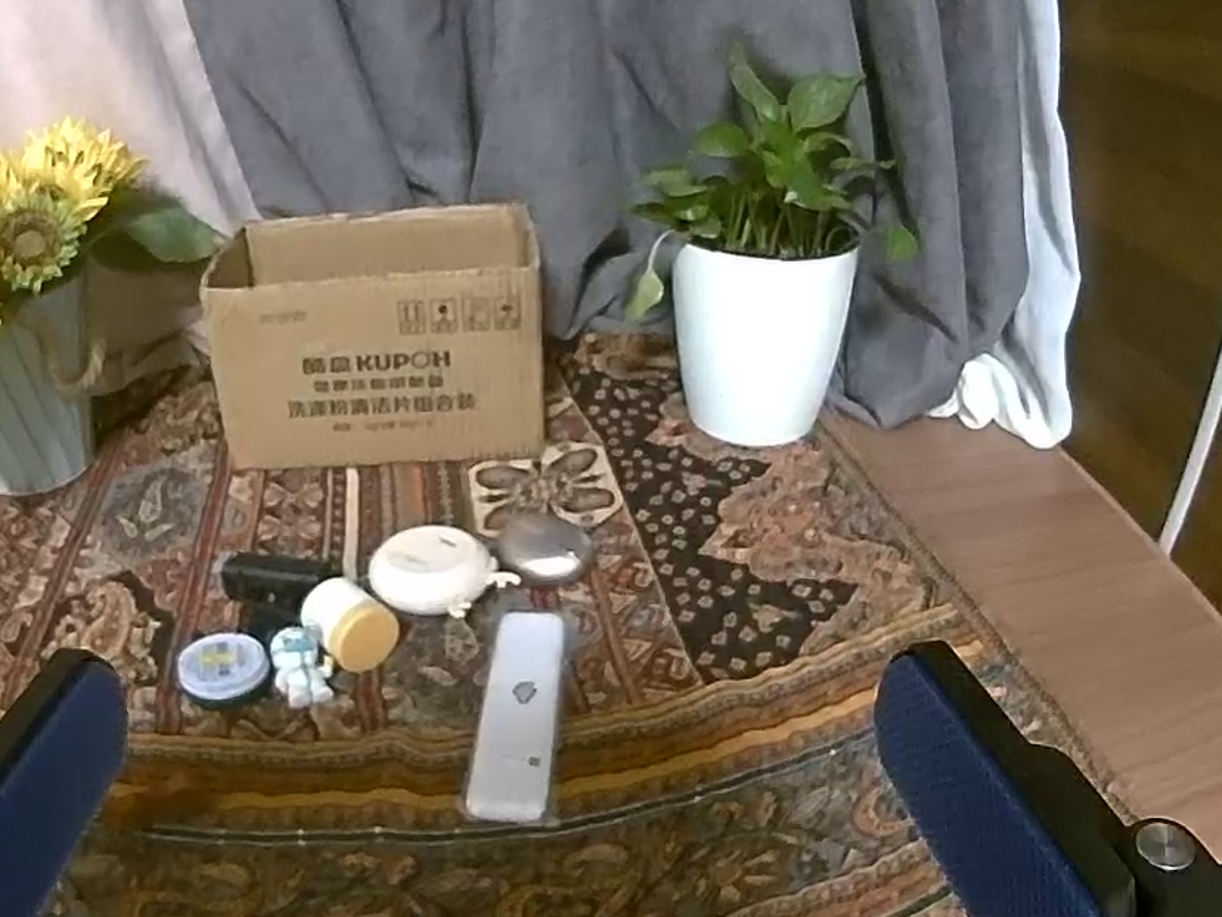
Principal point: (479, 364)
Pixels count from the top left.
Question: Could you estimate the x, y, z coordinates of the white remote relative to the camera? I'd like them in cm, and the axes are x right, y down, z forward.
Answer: 1.2, 15.9, 42.7

